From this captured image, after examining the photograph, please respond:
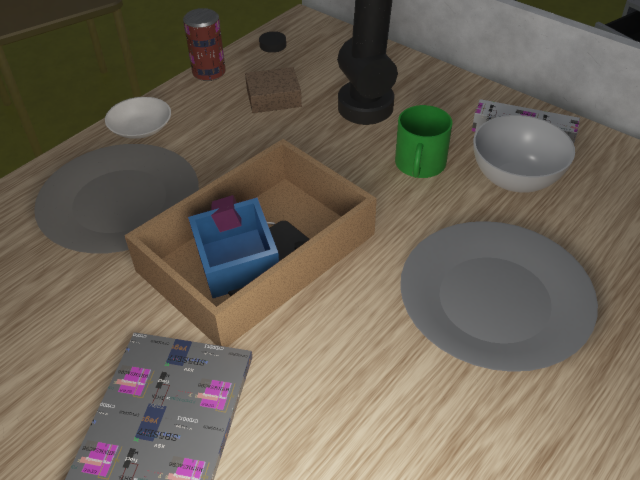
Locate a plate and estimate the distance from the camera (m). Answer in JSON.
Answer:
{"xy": [111, 195], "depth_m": 1.132}

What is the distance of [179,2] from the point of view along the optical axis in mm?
3137

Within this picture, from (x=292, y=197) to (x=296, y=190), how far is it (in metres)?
0.02

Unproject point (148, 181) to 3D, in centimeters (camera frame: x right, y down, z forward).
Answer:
(-28.3, -9.7, 115.5)

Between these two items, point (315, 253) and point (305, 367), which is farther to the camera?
point (315, 253)

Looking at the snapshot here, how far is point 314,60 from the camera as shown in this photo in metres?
1.41

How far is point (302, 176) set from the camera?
1.11m

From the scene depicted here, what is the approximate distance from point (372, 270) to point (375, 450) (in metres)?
0.28

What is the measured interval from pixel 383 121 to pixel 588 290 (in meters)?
0.49

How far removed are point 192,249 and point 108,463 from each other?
1.146ft

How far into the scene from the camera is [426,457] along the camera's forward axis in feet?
2.68

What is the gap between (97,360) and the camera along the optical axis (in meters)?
0.92

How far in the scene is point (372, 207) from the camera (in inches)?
40.13

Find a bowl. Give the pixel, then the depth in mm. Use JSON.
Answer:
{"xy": [138, 117], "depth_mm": 1278}

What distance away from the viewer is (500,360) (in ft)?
2.91

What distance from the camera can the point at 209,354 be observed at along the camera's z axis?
2.964 feet

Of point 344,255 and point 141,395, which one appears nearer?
point 141,395

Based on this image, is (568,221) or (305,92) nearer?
(568,221)

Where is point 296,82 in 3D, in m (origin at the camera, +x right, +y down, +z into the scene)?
(-0.043, -0.291, 1.289)
